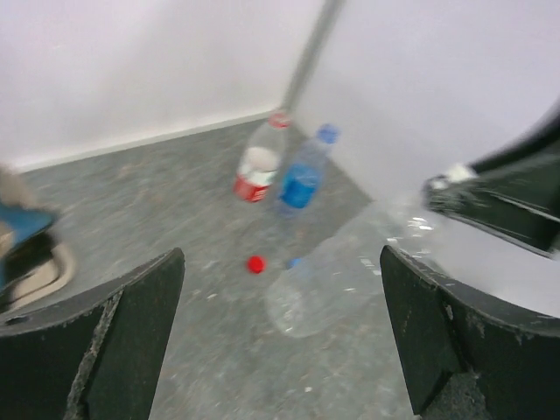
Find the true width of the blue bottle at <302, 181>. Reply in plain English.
In reality, the blue bottle at <302, 181> is 6.5cm wide.

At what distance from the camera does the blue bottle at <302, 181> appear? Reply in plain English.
The blue bottle at <302, 181> has a depth from the camera of 63.8cm.

